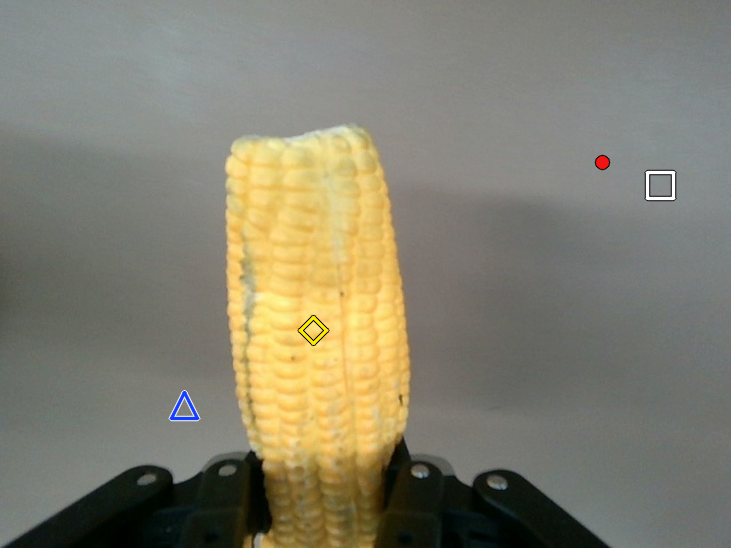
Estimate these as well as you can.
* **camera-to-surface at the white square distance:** 301 millimeters
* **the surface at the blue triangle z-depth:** 360 millimeters
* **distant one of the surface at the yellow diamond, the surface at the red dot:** the surface at the red dot
